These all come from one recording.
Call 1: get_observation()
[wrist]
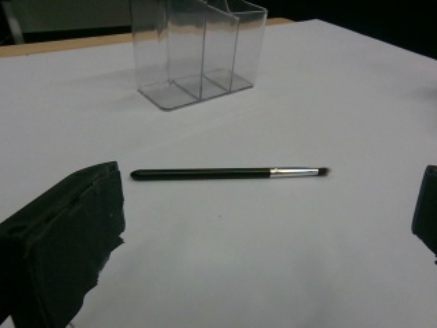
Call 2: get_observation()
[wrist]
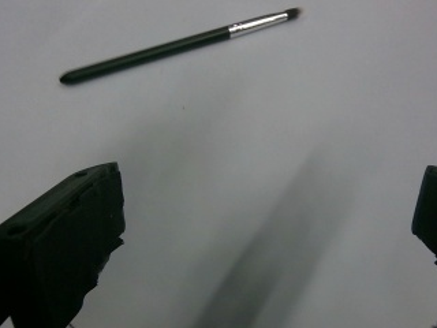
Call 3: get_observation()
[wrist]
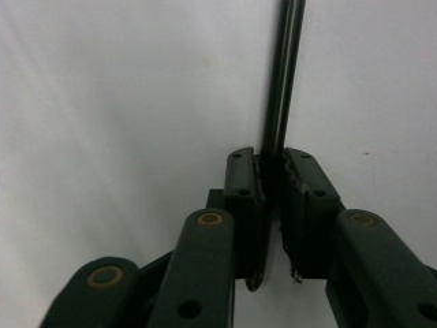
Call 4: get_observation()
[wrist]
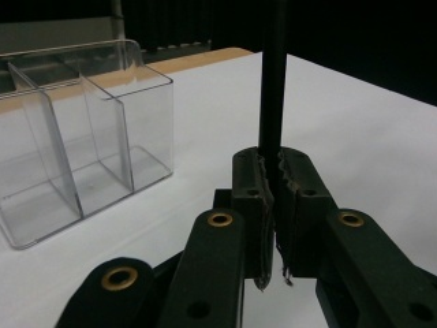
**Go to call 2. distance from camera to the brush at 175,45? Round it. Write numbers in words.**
Nineteen centimetres.

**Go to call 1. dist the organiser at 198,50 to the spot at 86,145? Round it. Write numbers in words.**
Thirteen centimetres.

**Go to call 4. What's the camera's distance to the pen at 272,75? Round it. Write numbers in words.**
Nine centimetres.

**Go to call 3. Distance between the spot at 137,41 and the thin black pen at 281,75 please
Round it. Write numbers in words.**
Five centimetres.

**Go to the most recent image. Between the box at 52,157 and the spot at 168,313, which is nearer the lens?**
The spot at 168,313.

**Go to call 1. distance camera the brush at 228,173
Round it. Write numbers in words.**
Twenty-three centimetres.

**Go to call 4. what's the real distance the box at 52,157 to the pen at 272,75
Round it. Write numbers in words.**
Fifteen centimetres.

